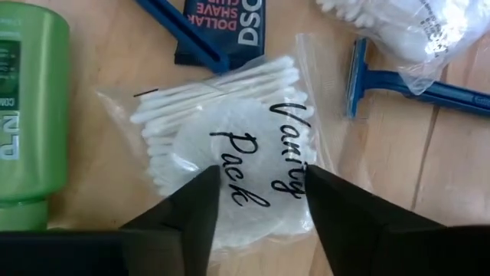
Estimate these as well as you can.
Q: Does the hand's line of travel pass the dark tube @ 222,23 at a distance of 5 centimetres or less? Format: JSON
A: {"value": false}
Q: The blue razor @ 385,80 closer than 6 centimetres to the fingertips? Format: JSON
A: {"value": false}
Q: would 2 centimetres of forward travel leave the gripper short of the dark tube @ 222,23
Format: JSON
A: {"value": true}
